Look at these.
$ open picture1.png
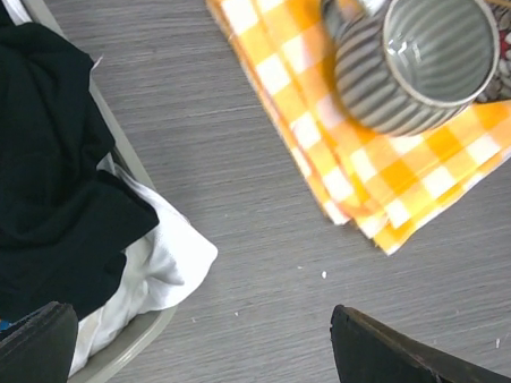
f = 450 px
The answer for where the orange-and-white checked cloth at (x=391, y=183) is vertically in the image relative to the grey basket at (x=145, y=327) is up.
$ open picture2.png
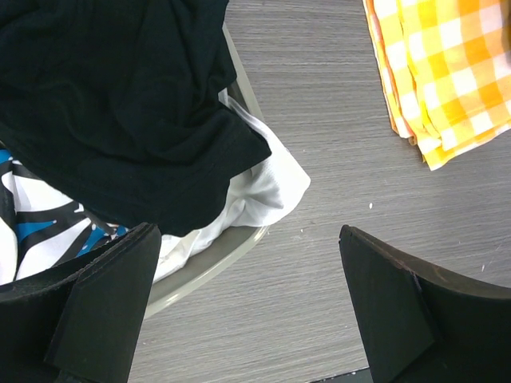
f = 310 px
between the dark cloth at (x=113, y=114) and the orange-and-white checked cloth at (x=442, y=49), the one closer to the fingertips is the dark cloth.
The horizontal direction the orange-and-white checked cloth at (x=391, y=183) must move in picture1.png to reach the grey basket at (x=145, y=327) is left.
